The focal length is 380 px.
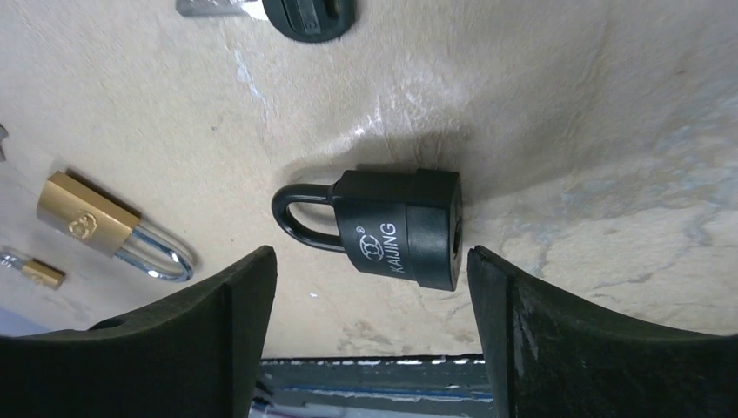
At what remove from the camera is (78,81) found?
0.165 metres

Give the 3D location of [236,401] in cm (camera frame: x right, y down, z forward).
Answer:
(-4.0, 5.3, 10.7)

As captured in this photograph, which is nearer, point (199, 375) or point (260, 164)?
point (199, 375)

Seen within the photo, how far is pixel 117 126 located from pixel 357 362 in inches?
10.31

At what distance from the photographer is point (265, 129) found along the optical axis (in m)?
0.159

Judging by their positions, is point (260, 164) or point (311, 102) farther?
point (260, 164)

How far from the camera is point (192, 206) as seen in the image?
21.8 centimetres

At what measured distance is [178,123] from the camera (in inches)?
6.66

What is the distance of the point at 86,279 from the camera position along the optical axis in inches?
14.17

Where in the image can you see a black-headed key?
(299, 11)

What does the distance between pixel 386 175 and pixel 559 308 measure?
0.083m

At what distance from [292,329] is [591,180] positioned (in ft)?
0.872

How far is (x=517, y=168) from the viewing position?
0.469ft

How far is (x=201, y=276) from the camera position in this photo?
0.945 feet

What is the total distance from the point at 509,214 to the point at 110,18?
0.565 feet

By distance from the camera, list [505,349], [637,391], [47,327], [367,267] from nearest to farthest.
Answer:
[637,391], [505,349], [367,267], [47,327]

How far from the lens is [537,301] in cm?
9.1

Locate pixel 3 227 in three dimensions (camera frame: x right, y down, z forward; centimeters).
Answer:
(-31.3, 1.0, 31.4)
